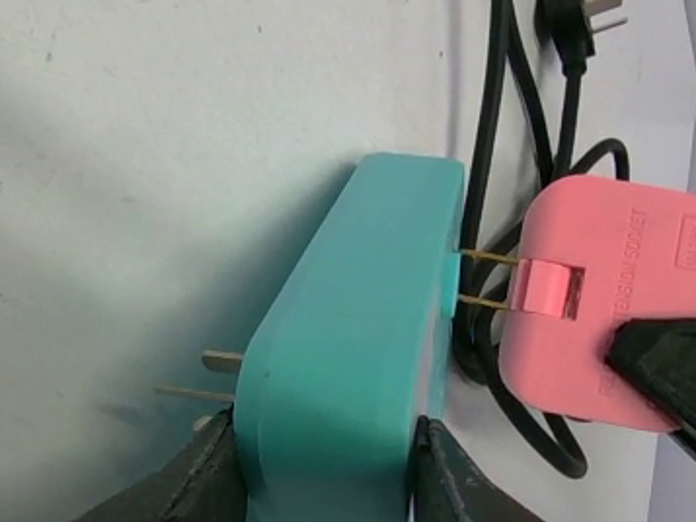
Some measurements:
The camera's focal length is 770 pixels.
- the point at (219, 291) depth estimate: 0.189 metres.
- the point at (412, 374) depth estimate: 0.128 metres.
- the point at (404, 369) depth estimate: 0.128 metres.
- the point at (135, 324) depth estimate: 0.167 metres.
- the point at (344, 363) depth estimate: 0.129 metres.
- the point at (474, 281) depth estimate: 0.307 metres.
